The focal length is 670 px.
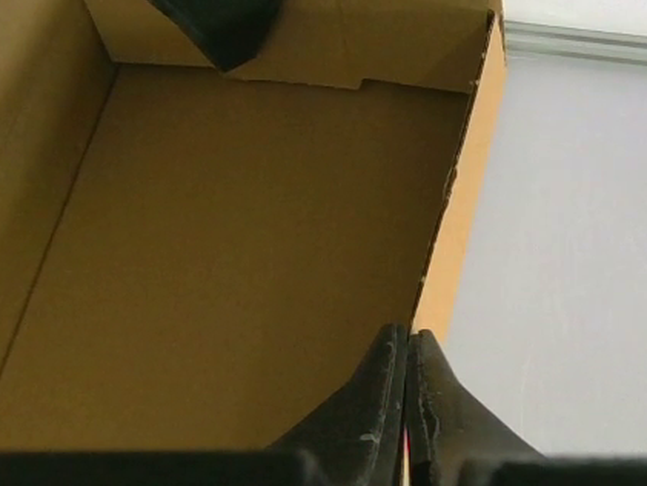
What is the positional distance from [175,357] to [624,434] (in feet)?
1.78

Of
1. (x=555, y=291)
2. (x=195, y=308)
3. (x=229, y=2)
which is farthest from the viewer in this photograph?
(x=555, y=291)

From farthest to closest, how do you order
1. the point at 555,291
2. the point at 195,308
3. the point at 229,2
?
the point at 555,291
the point at 195,308
the point at 229,2

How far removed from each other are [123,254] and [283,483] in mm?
188

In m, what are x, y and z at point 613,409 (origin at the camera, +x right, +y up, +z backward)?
(0.284, -0.163, -0.614)

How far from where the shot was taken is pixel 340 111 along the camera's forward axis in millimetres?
204

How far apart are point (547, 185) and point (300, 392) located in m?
0.62

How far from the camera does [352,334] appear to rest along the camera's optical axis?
0.19m

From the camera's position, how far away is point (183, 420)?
0.640 ft

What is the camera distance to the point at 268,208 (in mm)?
203

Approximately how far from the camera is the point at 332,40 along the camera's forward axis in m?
0.19

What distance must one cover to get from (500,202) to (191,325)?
598 millimetres

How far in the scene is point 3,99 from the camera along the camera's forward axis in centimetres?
19.8

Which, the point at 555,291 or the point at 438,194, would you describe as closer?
the point at 438,194

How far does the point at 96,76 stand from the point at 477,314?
54.1cm

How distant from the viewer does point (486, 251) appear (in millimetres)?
721

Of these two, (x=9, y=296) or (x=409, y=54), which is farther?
(x=9, y=296)

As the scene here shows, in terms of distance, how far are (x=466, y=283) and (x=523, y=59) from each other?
312 millimetres

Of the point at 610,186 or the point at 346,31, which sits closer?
the point at 346,31

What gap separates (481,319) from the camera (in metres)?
0.69

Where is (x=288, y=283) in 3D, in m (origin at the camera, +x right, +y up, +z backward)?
(-0.010, -0.012, -0.195)

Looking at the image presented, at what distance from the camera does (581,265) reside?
685 millimetres

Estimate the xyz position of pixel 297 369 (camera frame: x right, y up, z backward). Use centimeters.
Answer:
(-0.7, -3.6, -18.9)
